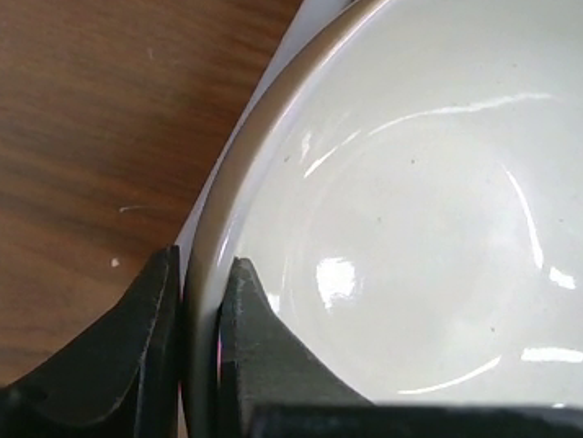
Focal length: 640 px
Question: Could you figure out which of pixel (85, 69) and pixel (520, 90) is farther away?
Answer: pixel (85, 69)

Question: Find how much deeper pixel (66, 26) is than pixel (374, 110) in this image. Measure in cm. No need to be exact.
Answer: approximately 11cm

Question: What's the distance to pixel (82, 2) from the camera position? Measure in cm. No need to be exact.
Answer: approximately 29cm

Question: How far does pixel (95, 223) lie from the point of view of this shot? Measure in cm. No need to be exact.
Answer: approximately 30cm

Question: Compute the depth of pixel (263, 38) in camera coordinates. Measure in cm. No need to be exact.
Answer: approximately 32cm

